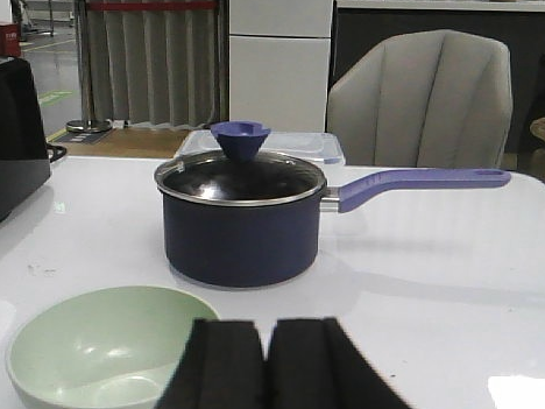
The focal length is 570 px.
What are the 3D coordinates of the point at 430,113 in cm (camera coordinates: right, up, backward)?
(44.0, 25.4, -162.3)

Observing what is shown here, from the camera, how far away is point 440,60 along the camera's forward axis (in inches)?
63.16

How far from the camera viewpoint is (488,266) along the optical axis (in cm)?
61.1

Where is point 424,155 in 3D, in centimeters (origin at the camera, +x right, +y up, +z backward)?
(43.1, 13.9, -164.8)

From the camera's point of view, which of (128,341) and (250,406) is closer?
(250,406)

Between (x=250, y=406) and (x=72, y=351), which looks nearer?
(x=250, y=406)

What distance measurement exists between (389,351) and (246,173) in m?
0.214

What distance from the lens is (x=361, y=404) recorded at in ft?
0.279

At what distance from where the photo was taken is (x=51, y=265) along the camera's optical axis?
0.581 metres

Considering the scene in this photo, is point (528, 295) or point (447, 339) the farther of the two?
point (528, 295)

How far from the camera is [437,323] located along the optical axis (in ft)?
1.650

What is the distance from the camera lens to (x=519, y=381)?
1.418 feet

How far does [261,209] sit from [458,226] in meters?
0.312

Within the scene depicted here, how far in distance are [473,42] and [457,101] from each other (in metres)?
0.162

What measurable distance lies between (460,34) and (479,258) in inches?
45.15

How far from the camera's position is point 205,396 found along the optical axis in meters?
0.086

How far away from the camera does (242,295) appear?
536mm
